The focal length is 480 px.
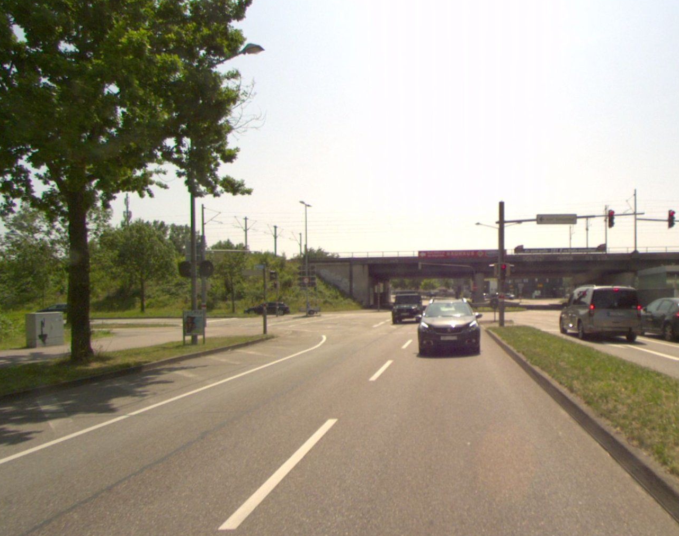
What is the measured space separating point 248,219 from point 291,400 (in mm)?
79525

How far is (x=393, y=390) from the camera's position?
8.74 m

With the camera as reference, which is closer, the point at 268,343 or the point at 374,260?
the point at 268,343

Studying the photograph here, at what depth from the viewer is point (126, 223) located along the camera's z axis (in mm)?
72768

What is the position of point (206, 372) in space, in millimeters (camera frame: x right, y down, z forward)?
(-3059, 2625, 12882)

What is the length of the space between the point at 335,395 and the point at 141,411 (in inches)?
119

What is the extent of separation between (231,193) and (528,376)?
10631 millimetres

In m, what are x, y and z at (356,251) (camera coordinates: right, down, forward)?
(3.07, -2.20, 68.82)

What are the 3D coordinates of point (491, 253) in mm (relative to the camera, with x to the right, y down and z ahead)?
(20626, -2121, 62210)

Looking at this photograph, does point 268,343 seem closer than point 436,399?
No

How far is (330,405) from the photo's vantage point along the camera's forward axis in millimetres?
7912

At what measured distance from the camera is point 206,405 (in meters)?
8.65

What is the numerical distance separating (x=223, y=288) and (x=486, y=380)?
60839mm

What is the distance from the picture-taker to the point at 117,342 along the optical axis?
2106cm

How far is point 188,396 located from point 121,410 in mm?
1182

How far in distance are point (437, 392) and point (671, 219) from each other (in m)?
19.7

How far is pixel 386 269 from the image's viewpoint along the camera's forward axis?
6945cm

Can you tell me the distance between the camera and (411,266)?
68093 mm

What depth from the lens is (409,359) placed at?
13.0 m

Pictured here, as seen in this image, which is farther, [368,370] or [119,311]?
[119,311]

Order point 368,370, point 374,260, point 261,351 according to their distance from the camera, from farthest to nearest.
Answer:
point 374,260
point 261,351
point 368,370

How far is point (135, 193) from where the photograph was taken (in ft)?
54.5

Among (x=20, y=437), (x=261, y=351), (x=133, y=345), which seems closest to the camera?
(x=20, y=437)
